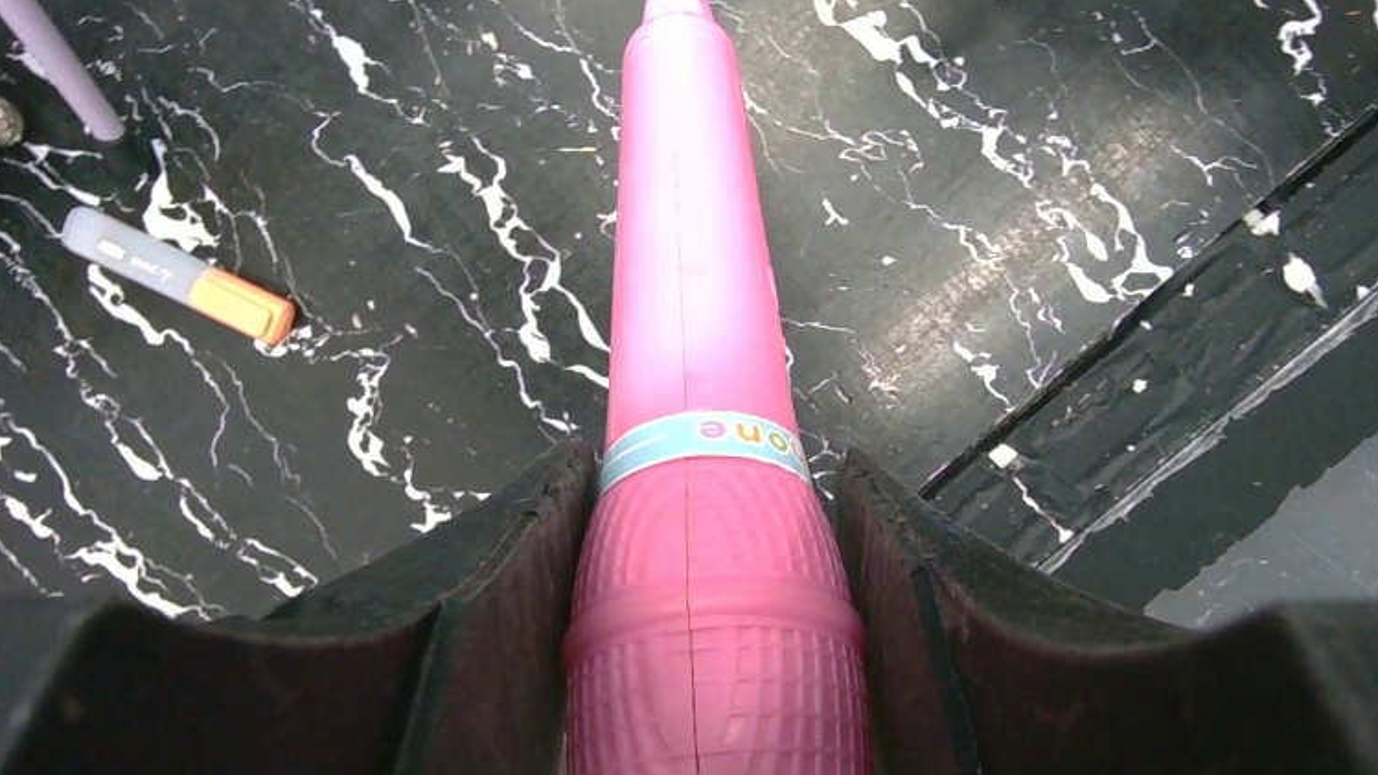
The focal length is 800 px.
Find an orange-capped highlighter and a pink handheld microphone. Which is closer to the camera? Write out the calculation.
Orange-capped highlighter: at (100, 238), depth ≈ 38.9 cm
Pink handheld microphone: at (716, 636), depth ≈ 10.0 cm
Compare the depths: 10.0 < 38.9
Answer: pink handheld microphone
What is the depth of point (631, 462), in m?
0.125
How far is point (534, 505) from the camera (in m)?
0.106
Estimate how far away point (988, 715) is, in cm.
6.4
